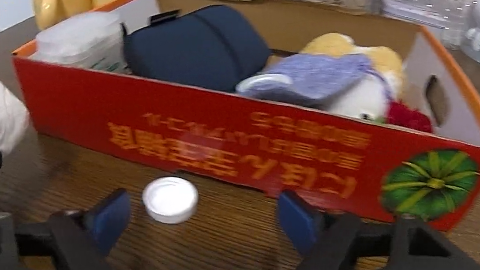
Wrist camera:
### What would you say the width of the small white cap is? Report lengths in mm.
About 32 millimetres.

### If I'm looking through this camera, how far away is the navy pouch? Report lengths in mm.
Its depth is about 223 millimetres.

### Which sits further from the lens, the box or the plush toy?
the plush toy

